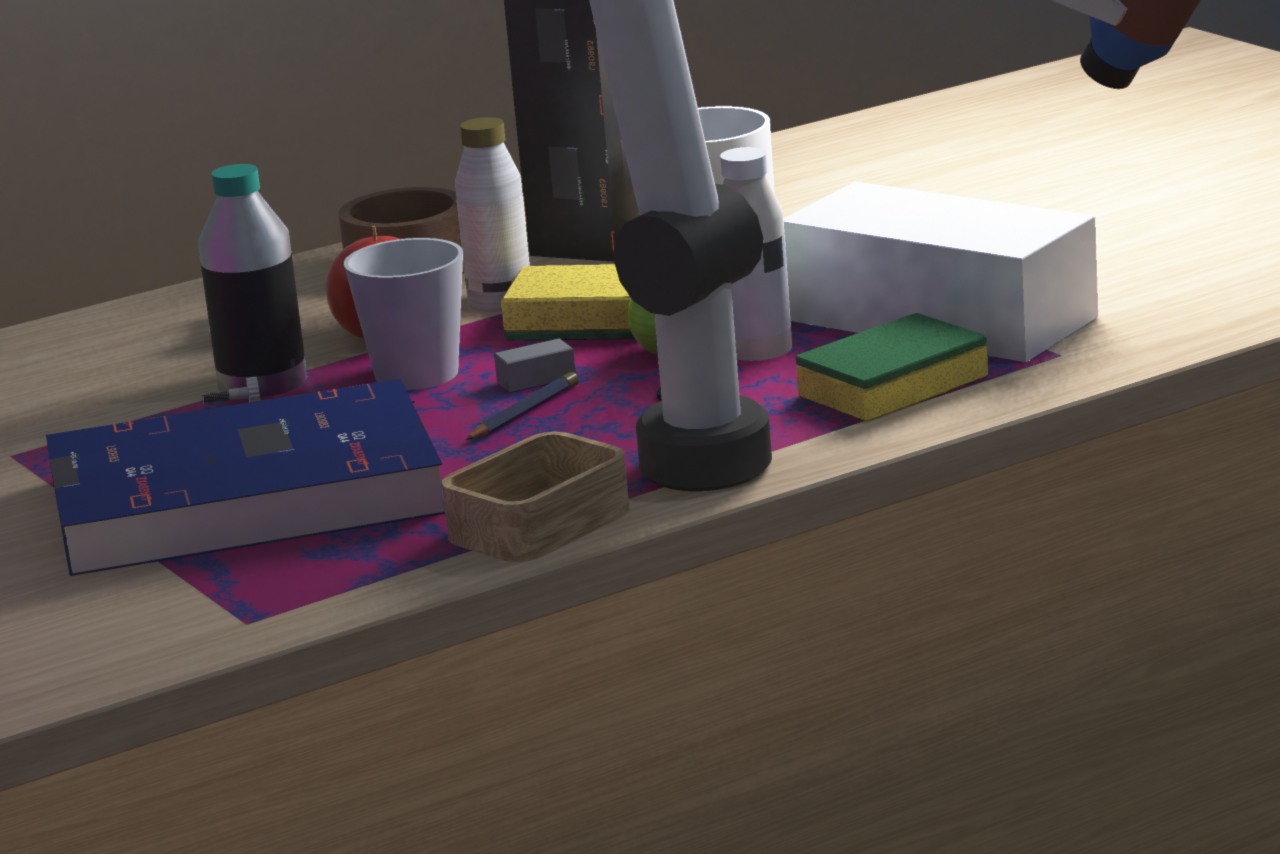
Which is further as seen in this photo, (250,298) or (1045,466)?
(1045,466)

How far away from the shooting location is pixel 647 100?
1.849m

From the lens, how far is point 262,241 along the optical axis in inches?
82.27

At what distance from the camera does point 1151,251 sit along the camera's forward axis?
7.382ft

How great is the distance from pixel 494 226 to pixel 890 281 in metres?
0.290

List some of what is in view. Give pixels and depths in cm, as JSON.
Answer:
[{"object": "bolt", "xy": [236, 393], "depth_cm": 210.2}, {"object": "cup", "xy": [409, 308], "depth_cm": 208.4}]

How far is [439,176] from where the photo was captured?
4894mm

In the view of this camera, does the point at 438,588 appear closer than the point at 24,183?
Yes

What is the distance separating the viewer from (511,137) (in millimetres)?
4914

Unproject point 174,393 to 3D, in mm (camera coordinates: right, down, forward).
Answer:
(-311, -22, 2145)

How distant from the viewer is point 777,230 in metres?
2.088

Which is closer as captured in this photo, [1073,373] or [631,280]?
[631,280]

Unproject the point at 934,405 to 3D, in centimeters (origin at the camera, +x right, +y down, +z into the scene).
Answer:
(18.5, -1.4, 201.3)

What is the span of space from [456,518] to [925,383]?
0.335m

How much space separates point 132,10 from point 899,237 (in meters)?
2.746

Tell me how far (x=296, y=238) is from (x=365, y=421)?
2.904m

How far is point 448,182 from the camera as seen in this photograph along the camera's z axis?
490.2cm

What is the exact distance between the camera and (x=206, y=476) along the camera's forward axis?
6.281 ft
